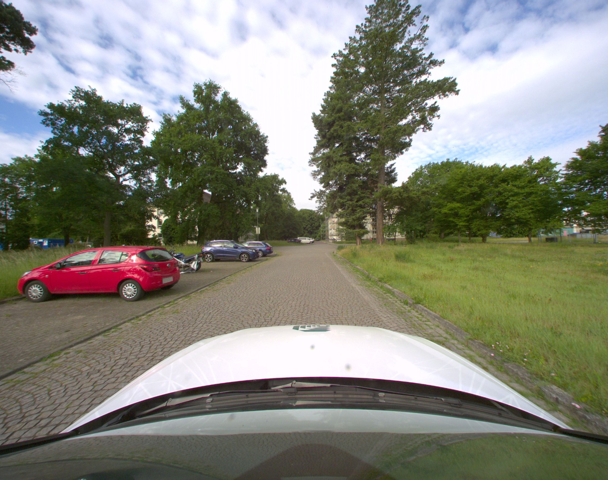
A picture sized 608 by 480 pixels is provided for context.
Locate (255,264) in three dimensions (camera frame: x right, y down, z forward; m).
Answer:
(-3.53, 1.70, 15.08)

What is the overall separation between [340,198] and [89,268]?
85.3 feet

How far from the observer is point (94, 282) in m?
6.14

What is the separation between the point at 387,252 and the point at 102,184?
2763 cm

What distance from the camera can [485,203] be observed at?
28709 mm

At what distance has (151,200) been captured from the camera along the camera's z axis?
25266mm

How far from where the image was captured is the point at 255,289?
6963 mm

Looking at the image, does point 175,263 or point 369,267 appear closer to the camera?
point 175,263

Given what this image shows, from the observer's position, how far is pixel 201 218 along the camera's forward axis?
1301 inches

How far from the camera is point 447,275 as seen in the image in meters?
7.83

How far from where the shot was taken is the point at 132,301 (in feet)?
20.1

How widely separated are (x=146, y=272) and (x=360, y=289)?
6.09 m

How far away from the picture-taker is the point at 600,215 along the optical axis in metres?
19.8

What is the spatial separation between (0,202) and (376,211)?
179 feet

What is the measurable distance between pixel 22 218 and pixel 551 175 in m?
69.4

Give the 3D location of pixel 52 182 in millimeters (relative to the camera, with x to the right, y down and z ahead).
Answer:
(-24576, -5335, 21847)

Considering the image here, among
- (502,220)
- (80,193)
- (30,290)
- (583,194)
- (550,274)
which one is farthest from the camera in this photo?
(502,220)

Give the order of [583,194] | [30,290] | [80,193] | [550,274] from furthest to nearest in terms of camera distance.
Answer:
[80,193], [583,194], [550,274], [30,290]

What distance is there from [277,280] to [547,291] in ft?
24.0

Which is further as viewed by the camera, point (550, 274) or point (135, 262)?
point (550, 274)

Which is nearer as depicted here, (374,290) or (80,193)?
(374,290)

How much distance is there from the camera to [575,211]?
67.3ft

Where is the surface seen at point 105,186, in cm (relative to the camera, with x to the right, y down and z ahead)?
(-2026, -513, 2274)
